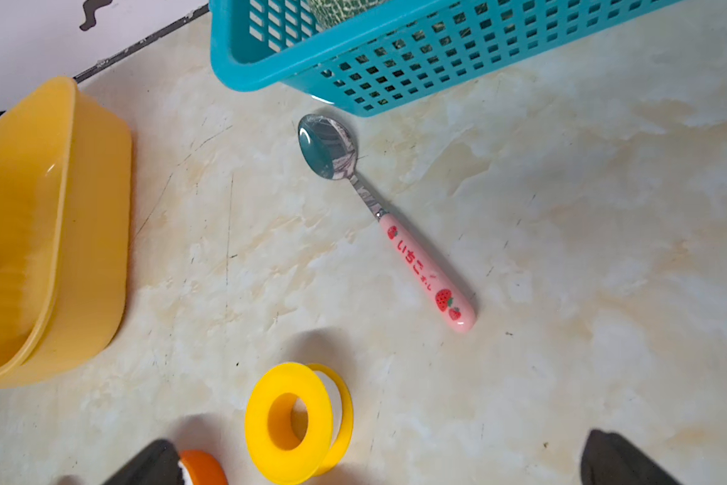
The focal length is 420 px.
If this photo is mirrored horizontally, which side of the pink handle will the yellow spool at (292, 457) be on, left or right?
right

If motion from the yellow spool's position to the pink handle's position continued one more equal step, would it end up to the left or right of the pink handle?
right

